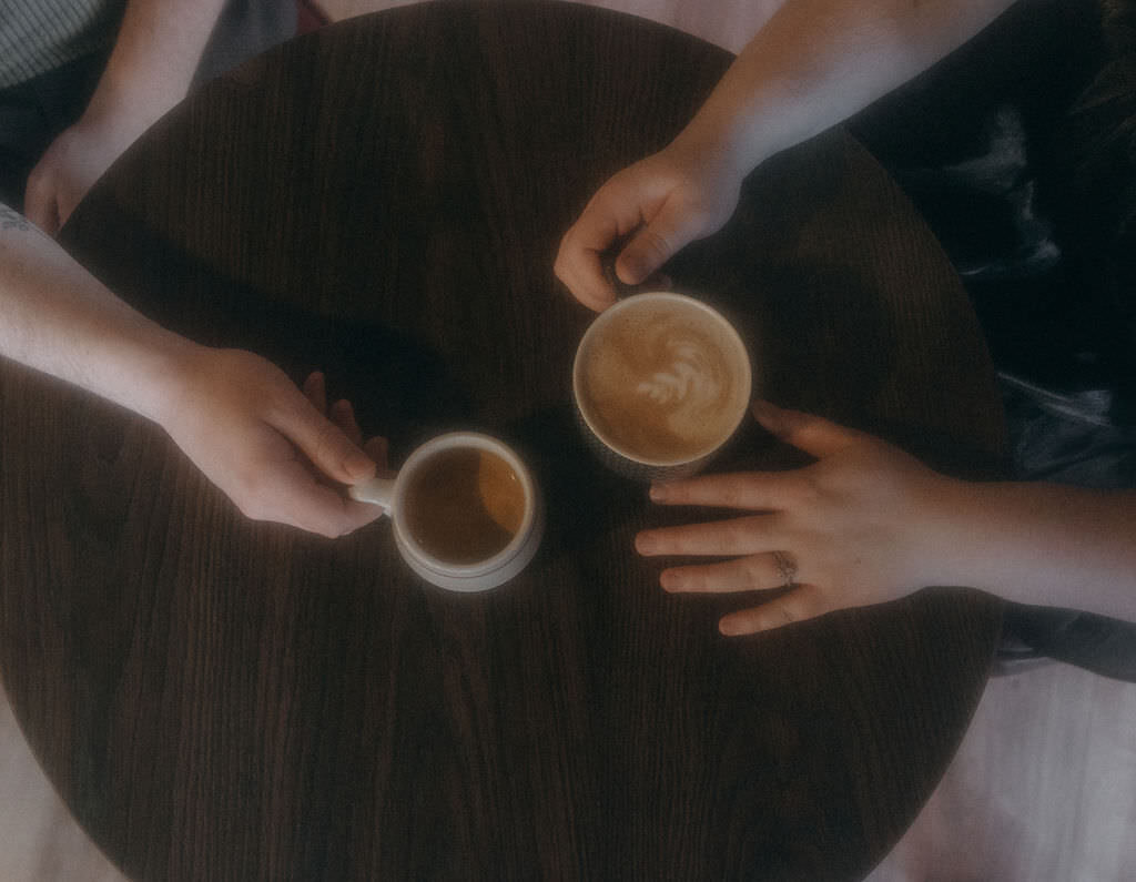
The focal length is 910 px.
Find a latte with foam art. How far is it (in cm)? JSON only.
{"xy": [663, 378], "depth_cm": 51.1}
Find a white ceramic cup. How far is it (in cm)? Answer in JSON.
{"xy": [457, 500], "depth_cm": 50.9}
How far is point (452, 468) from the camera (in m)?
0.504
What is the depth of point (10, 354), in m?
0.546
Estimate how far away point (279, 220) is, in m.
0.575
